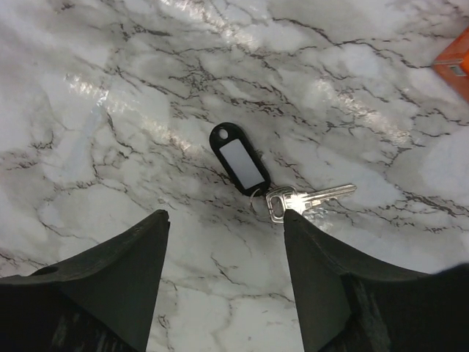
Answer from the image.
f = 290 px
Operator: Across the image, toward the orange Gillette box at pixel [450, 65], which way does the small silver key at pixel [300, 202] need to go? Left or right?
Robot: right
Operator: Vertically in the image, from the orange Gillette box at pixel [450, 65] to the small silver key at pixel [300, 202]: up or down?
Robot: down
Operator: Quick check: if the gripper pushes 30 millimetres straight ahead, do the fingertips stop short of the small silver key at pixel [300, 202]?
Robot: No.
